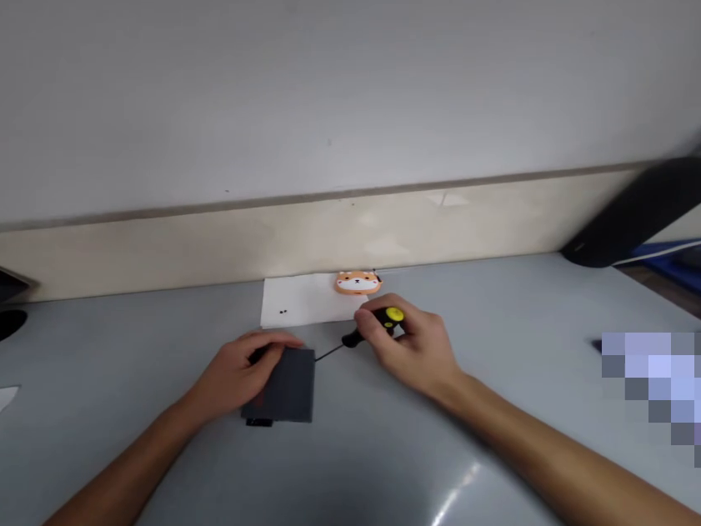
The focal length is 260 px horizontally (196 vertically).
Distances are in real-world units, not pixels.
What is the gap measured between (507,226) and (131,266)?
606 mm

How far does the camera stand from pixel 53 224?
28.8 cm

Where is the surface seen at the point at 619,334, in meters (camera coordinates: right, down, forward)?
(0.324, 0.119, 0.372)

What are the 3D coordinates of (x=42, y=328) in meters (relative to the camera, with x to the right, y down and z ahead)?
(-0.494, 0.138, 0.340)

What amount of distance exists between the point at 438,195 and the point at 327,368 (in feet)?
1.08

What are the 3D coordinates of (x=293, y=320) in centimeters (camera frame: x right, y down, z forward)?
(-8.5, 11.2, 37.1)

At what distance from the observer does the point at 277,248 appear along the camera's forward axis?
394mm

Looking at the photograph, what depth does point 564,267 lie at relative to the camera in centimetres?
48.5

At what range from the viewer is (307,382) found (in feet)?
0.96

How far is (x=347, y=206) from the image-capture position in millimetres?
358

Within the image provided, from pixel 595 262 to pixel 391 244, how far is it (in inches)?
13.31

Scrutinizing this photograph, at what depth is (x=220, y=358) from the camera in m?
0.26

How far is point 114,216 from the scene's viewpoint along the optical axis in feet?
0.98

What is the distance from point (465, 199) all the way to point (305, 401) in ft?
1.29

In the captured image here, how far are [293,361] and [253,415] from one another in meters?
0.08

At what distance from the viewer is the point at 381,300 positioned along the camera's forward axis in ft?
0.80

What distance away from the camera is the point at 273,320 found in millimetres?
368

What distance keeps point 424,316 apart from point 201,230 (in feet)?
1.11
